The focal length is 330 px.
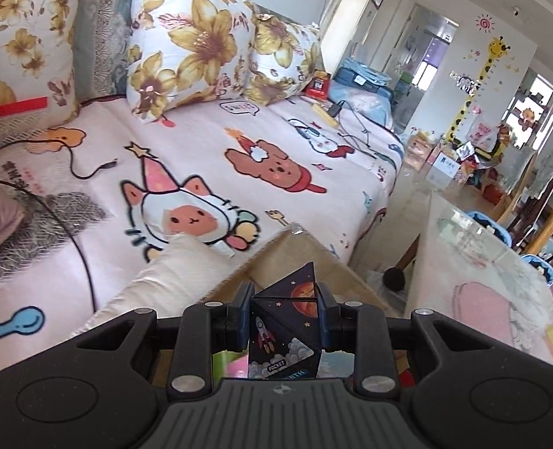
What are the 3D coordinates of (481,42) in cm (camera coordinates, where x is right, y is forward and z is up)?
(243.3, 286.3, 215.9)

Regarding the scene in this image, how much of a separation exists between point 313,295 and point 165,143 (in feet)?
2.005

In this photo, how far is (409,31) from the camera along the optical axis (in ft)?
11.150

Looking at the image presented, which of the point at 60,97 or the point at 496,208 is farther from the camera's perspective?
the point at 496,208

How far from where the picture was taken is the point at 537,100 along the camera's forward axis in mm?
3238

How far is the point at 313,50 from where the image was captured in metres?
1.258

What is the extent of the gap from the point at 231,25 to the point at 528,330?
1037mm

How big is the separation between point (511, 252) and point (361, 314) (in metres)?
1.053

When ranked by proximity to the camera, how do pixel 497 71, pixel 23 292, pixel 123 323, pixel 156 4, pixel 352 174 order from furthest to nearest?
1. pixel 497 71
2. pixel 352 174
3. pixel 156 4
4. pixel 23 292
5. pixel 123 323

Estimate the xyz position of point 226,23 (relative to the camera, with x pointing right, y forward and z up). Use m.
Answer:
(-0.136, 0.738, 0.530)

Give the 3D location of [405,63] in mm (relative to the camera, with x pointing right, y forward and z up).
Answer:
(1805, 3939, 2269)

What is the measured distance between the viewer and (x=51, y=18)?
0.366 m

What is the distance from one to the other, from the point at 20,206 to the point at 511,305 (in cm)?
88.2

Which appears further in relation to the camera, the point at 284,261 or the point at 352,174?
the point at 352,174

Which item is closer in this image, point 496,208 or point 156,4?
point 156,4

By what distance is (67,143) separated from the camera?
474 millimetres

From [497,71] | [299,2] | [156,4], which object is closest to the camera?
[156,4]

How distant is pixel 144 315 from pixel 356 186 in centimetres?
88.0

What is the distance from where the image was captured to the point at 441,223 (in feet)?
2.480

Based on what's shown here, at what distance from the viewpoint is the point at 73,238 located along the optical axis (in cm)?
36.4

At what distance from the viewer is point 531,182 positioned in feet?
6.485

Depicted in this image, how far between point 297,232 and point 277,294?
197 mm

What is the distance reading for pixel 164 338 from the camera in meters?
0.093
